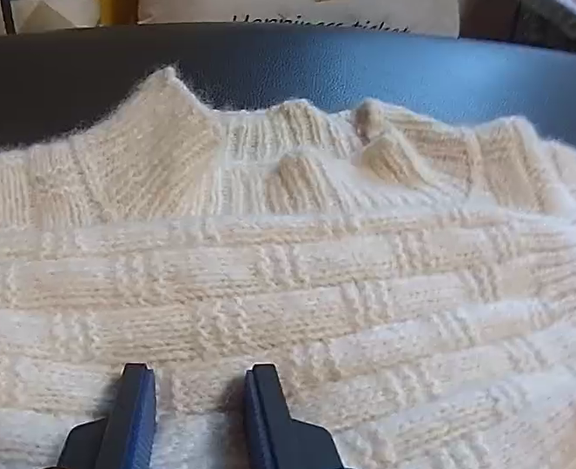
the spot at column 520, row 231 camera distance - 173 millimetres
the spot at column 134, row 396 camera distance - 100 millimetres
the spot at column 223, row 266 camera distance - 141 millimetres
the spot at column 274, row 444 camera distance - 89 millimetres
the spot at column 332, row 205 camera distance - 184 millimetres
